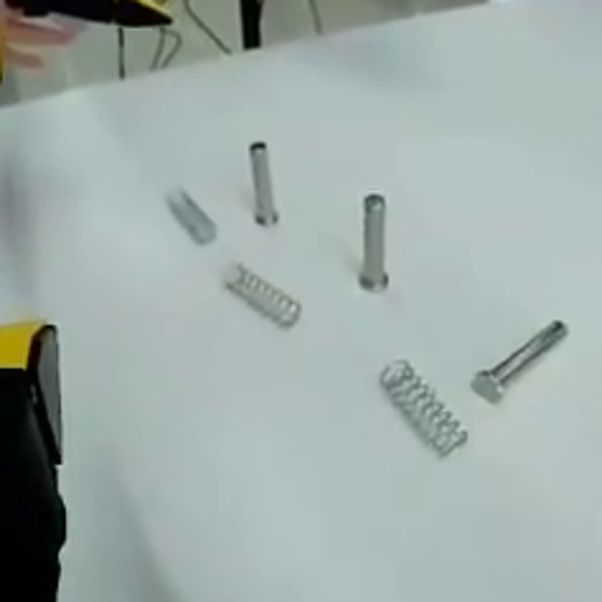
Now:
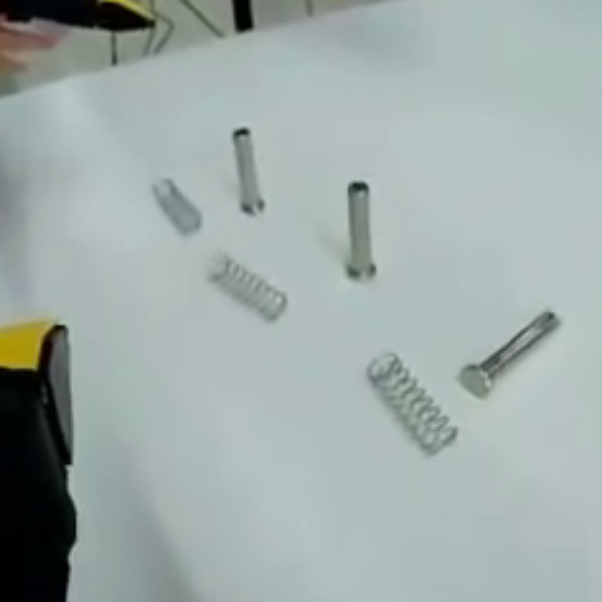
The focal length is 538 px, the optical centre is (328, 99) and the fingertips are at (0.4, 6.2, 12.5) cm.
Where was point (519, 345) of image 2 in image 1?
[529, 353]
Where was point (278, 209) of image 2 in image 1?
[292, 221]
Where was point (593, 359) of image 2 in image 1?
[598, 367]
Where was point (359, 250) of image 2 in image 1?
[373, 261]
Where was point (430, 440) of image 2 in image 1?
[441, 443]
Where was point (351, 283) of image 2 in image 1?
[365, 292]
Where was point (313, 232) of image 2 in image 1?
[327, 243]
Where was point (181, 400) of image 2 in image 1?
[196, 405]
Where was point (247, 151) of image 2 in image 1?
[263, 164]
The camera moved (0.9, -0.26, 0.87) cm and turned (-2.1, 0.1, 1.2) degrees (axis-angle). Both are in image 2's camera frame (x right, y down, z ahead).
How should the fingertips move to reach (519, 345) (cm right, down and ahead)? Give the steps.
In image 1: (529, 353)
Lens distortion: too large to triangulate
Depth by eye ≈ 22.9 cm
Right of the camera ≈ 9.2 cm
Down from the camera ≈ 11.9 cm
Offset = (right, down, depth) - fingertips = (9.2, 11.9, 22.9) - (0.4, 6.2, 12.5) = (8.8, 5.7, 10.4) cm
Is that point where the fingertips would close? no
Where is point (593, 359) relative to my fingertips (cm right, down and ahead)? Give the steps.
In image 1: (598, 367)
Lens distortion: too large to triangulate
Depth by eye ≈ 21.6 cm
Right of the camera ≈ 12.8 cm
Down from the camera ≈ 12.6 cm
Offset = (right, down, depth) - fingertips = (12.8, 12.6, 21.6) - (0.4, 6.2, 12.5) = (12.4, 6.4, 9.1) cm
Is that point where the fingertips would close? no
